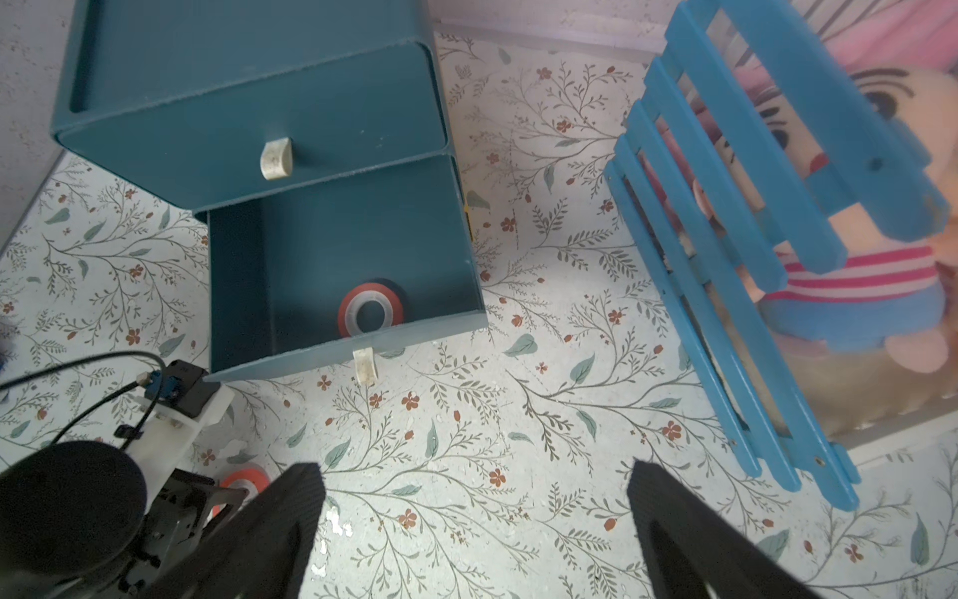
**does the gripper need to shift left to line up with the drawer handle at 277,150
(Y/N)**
Y.

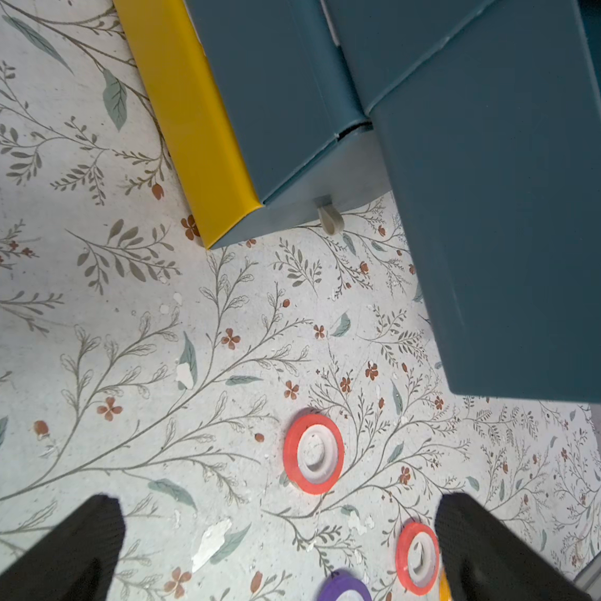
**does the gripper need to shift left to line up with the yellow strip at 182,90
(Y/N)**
Y.

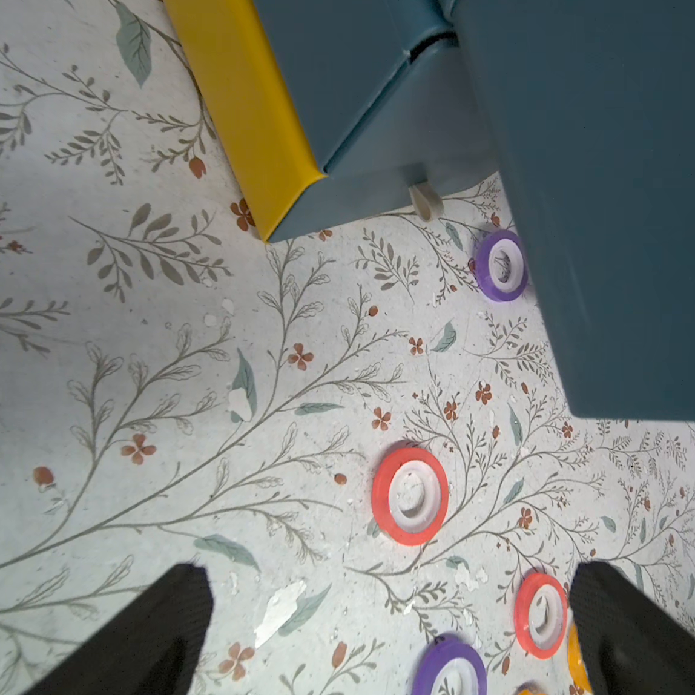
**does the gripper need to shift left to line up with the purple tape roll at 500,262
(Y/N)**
N.

